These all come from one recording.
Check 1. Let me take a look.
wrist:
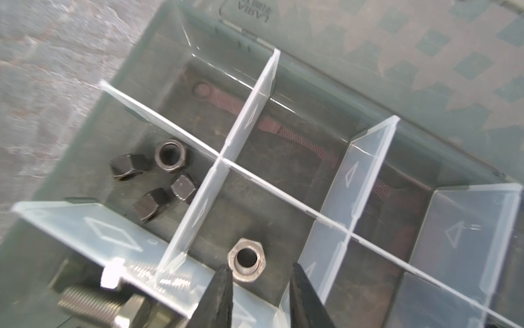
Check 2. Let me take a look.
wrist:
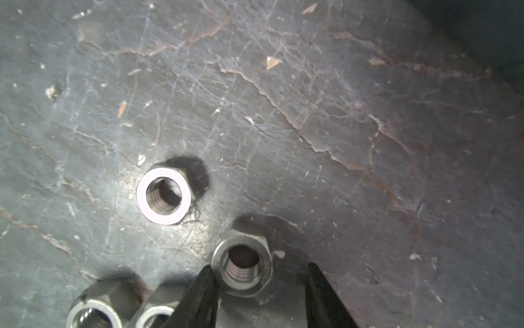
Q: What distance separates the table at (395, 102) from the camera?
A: 90 mm
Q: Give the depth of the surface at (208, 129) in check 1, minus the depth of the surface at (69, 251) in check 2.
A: 67 mm
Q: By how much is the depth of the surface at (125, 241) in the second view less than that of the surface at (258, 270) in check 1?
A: 46 mm
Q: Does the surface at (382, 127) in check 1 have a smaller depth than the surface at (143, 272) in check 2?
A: No
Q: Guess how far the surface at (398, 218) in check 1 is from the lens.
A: 168 mm
